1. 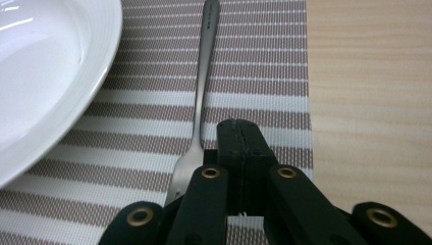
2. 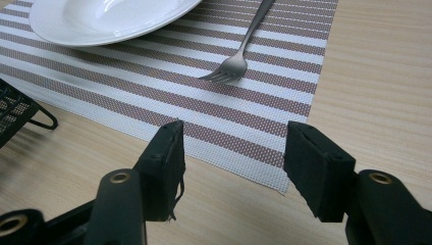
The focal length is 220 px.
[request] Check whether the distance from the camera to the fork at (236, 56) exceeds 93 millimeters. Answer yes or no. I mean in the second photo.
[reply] Yes.
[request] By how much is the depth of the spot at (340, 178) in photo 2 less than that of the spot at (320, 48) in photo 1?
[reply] 85 millimeters.
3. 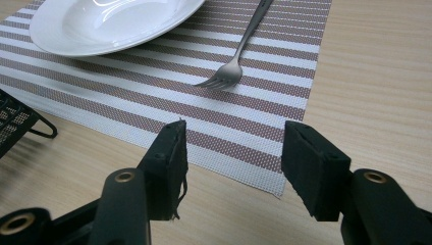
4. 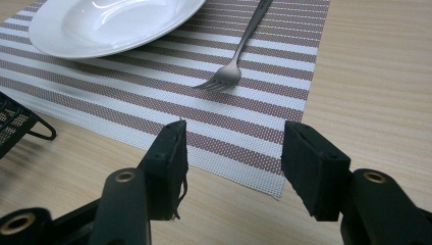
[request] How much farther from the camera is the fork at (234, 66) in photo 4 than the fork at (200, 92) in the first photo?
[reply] 60 millimeters.
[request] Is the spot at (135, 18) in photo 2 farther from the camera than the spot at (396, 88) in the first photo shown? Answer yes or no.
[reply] Yes.
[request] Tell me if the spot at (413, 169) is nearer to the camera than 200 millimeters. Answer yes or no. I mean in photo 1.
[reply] Yes.
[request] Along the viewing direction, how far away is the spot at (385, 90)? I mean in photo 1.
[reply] Roughly 134 millimeters.
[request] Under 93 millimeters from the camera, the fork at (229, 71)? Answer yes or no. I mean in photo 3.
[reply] No.
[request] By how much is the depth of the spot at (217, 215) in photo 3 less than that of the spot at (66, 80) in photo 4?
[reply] 98 millimeters.
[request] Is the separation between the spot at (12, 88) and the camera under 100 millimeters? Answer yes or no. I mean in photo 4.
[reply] No.
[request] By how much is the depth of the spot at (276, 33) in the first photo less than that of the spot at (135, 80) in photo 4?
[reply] 56 millimeters.
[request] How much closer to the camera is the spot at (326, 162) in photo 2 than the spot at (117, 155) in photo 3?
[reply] 104 millimeters.
